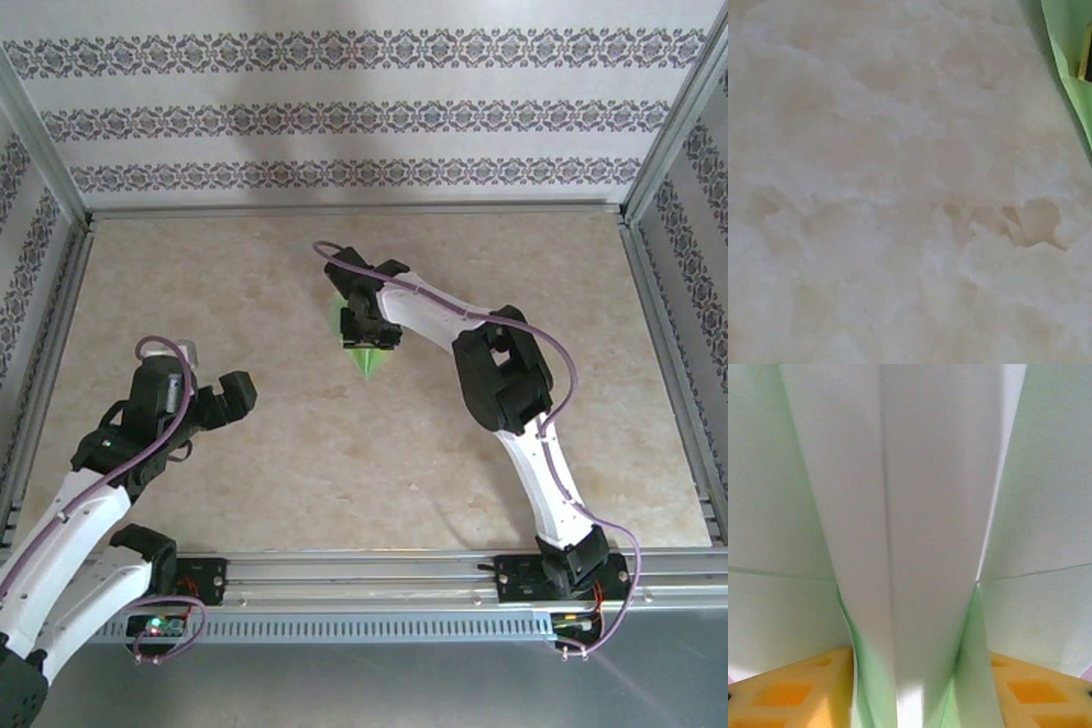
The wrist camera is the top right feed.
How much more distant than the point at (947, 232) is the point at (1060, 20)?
76 millimeters.
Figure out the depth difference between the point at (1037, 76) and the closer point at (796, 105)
Depth difference is 86 millimeters.
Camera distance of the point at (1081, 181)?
Looks like 335 millimeters.
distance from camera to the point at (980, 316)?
Looks like 279 millimeters.
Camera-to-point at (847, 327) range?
Close to 241 millimeters.
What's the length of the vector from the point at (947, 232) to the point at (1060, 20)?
About 164 millimeters.
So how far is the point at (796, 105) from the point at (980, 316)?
It comes to 134 millimeters.
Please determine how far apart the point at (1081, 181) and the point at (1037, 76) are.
roughly 65 millimeters
